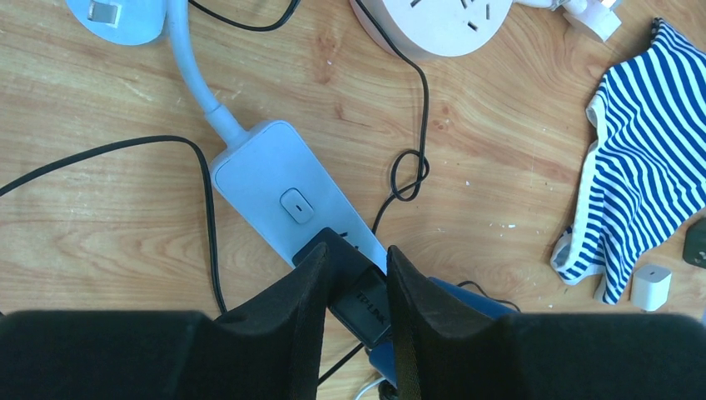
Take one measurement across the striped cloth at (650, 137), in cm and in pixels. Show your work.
True size ≈ 27.1 cm
Edges: (611, 303), (676, 32)
Size in the image = sqrt((676 - 611)^2 + (303 - 32)^2) = 279 px
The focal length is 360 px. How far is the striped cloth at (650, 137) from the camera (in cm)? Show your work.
Depth = focal length * true size / size in the image = 360 * 27.1 / 279 = 35.0 cm
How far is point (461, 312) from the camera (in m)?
0.079
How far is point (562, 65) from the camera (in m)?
0.285
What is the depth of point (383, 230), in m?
0.239
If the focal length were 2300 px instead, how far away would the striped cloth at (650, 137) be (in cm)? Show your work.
Depth = focal length * true size / size in the image = 2300 * 27.1 / 279 = 223.4 cm
